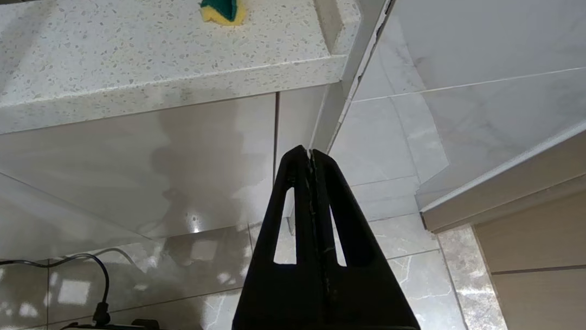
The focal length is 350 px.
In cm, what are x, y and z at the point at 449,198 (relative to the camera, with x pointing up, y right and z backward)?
(-8.8, 40.9, -93.3)

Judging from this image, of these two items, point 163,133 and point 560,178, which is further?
point 560,178

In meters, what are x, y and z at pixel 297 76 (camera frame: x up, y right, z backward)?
(0.075, 0.004, -0.297)

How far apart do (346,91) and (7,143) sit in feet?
1.086

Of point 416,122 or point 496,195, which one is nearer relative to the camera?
point 416,122

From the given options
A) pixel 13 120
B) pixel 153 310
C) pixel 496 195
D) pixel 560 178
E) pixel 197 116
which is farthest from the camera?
pixel 153 310

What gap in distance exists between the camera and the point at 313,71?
0.295m

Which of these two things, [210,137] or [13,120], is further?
[210,137]

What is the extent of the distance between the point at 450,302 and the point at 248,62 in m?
1.031

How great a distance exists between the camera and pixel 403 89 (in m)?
0.330

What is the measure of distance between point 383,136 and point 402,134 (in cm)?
2.7

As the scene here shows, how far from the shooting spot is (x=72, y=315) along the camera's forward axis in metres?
0.943

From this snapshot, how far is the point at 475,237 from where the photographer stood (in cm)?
106.8

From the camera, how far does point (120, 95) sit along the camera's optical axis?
27.0 cm

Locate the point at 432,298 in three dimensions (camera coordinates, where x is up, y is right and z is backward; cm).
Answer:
(-39.3, 41.0, -103.5)

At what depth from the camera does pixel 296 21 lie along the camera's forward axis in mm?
292

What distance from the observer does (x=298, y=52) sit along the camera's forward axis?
282 mm

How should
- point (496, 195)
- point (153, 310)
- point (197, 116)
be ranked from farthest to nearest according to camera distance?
point (153, 310) > point (496, 195) > point (197, 116)

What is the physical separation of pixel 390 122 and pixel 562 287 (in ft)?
2.476

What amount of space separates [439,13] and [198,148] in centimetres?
29.9

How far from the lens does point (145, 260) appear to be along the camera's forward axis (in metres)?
0.990

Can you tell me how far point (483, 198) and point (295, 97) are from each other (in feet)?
2.165

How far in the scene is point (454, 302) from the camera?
1.038 meters
